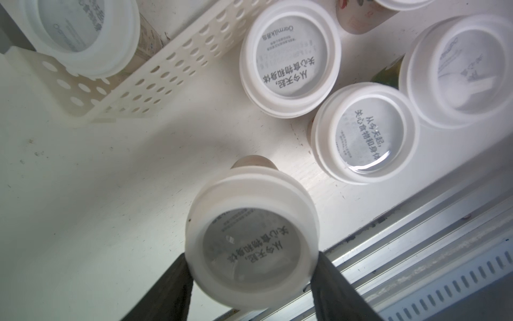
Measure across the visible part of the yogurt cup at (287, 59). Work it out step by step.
Real size ≈ 6.7 cm
Edges: (239, 59), (340, 59)
Size in pixels = 340 − 239 = 101 px
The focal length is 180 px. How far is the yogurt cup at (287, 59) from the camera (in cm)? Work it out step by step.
Distance from the camera = focal length × real size ÷ size in pixels = 180 × 6.7 ÷ 101 = 11.9 cm
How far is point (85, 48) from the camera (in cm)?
12.4
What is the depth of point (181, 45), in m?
0.116
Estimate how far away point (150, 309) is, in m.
0.060
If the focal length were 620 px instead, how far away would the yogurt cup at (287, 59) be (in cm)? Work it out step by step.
Distance from the camera = focal length × real size ÷ size in pixels = 620 × 6.7 ÷ 101 = 41.1 cm
